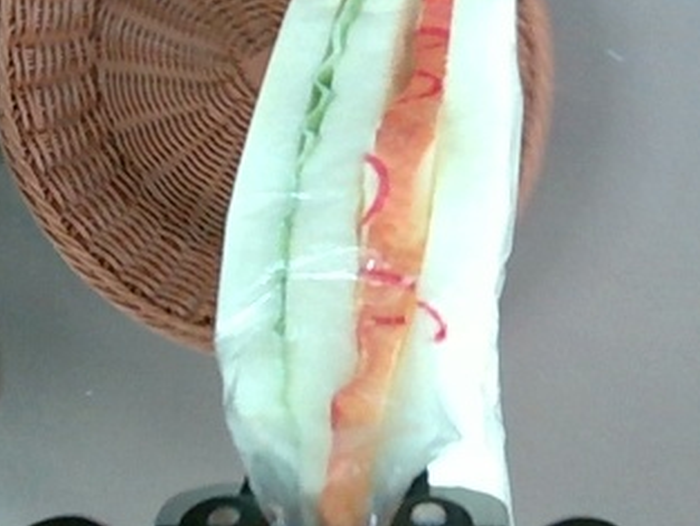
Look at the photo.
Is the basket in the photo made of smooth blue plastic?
No, the basket is brown and has a woven wicker texture.

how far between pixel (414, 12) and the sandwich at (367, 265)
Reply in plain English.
Just about 6.3 cm.

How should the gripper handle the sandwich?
It should hold the sandwich gently so that the soft bread is not crushed.

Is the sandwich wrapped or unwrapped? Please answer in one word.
Wrapped

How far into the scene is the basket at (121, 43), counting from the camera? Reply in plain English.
It's roughly 47.6 cm from the lens.

